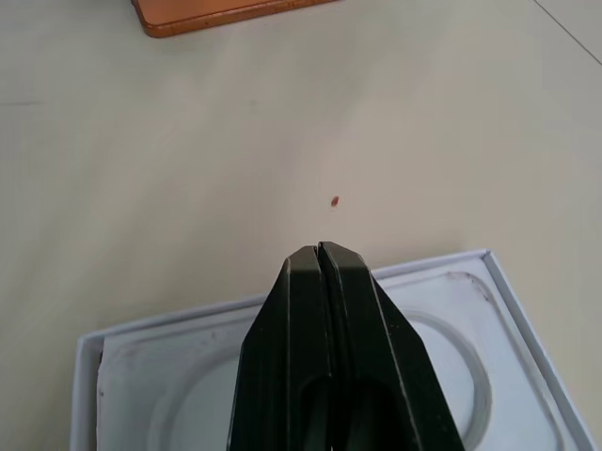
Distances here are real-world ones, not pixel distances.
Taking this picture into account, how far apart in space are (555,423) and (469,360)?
0.034 m

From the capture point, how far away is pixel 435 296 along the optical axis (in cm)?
14.9

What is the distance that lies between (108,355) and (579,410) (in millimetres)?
170

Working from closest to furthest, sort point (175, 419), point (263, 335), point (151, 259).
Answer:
1. point (263, 335)
2. point (175, 419)
3. point (151, 259)

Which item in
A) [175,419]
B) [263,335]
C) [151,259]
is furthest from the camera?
[151,259]

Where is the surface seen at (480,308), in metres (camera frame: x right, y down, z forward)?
(0.075, 0.034, 0.150)

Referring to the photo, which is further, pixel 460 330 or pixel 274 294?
pixel 460 330

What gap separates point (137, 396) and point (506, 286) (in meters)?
0.146

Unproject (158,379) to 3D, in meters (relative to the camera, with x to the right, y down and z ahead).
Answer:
(-0.047, 0.053, 0.125)

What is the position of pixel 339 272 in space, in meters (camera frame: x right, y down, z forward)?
(0.008, 0.010, 0.072)

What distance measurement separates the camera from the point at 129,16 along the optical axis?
0.257m

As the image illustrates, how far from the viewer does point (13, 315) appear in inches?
5.84

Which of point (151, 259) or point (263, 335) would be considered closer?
point (263, 335)

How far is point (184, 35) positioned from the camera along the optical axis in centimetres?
25.0

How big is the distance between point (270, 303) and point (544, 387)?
0.126 metres

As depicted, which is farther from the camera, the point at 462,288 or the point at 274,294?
the point at 462,288

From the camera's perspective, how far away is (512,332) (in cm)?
14.7

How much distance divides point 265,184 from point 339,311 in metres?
0.138

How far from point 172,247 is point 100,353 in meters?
0.055

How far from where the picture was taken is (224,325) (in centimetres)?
13.8

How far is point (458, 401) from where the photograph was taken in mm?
131

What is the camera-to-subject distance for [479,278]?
155mm

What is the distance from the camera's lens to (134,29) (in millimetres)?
252
